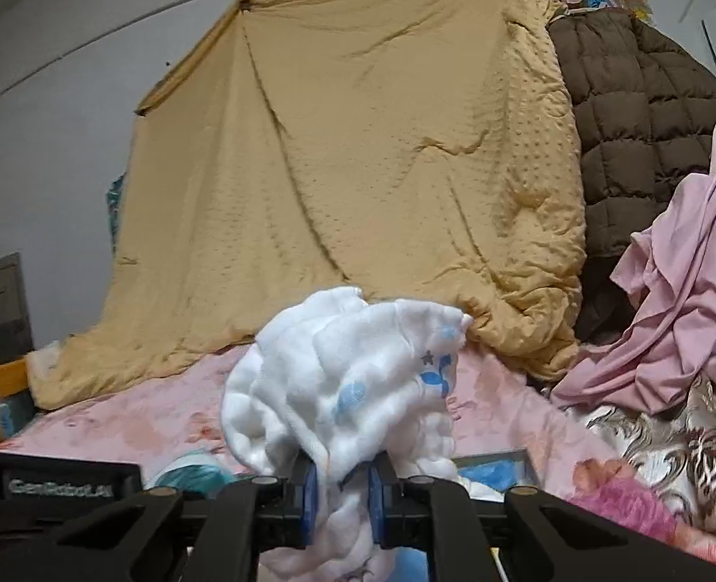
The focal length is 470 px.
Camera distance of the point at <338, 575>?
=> 116 mm
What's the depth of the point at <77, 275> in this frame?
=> 1368 mm
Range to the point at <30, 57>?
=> 1354 mm
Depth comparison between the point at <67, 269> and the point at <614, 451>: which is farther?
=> the point at <67, 269>
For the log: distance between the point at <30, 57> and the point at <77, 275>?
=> 972 mm
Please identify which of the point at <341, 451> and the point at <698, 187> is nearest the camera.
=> the point at <341, 451>
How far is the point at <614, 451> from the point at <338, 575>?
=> 369 mm
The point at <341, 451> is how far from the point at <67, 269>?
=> 1599 mm
